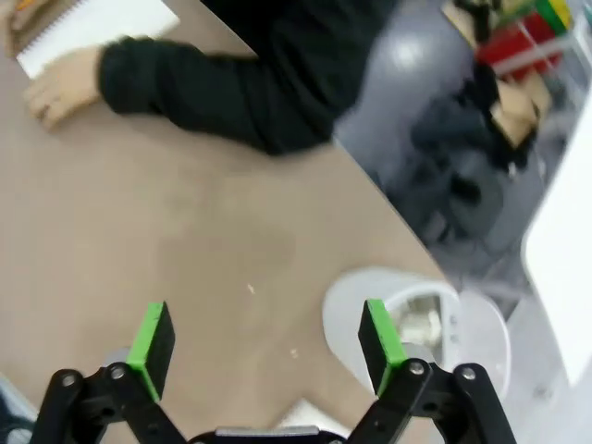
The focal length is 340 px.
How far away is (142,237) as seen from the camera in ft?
1.245

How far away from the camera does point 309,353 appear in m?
0.440

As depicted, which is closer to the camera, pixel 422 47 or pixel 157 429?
pixel 157 429

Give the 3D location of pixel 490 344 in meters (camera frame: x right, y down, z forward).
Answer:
(0.183, 0.108, 0.268)

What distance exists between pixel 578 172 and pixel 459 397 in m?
0.893

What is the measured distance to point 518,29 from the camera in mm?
1188

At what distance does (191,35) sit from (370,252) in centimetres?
38.4

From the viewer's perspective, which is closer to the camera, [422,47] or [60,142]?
[60,142]

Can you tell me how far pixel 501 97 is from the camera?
1025mm

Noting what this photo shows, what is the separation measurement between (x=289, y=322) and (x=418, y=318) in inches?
6.55

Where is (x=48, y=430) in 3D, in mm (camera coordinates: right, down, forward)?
(-67, 54, 60)

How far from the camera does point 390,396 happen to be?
0.278 feet

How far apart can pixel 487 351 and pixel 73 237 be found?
48.2 centimetres

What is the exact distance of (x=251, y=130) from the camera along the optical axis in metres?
0.358

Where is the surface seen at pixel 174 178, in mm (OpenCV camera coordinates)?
(-148, -62, 387)

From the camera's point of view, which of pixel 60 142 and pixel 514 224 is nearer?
pixel 60 142

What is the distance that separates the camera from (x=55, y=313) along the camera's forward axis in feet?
1.146

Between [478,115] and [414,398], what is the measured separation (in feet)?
4.266

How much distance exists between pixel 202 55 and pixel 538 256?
71.2 cm

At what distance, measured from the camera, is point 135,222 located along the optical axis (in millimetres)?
377

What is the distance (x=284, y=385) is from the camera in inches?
17.00

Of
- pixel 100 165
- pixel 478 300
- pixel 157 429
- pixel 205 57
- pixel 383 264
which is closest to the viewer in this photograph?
pixel 157 429

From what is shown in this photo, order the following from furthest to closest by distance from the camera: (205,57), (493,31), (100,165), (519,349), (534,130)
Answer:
(493,31) → (519,349) → (534,130) → (100,165) → (205,57)
